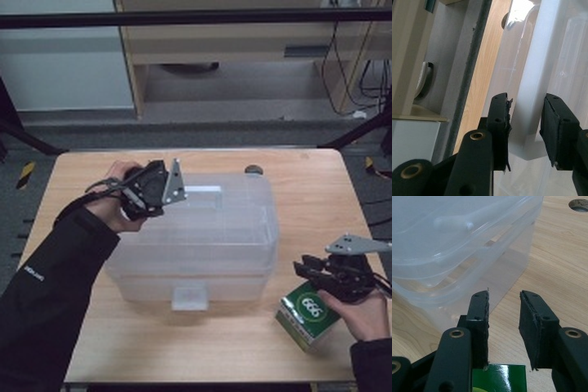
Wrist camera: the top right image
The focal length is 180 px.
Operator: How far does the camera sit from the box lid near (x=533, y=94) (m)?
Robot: 0.09 metres.
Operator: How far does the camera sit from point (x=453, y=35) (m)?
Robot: 1.72 metres.
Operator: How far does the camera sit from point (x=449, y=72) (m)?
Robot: 1.68 metres.
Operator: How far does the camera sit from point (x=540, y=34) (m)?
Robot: 0.10 metres.
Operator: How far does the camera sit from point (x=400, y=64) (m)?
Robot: 1.27 metres.
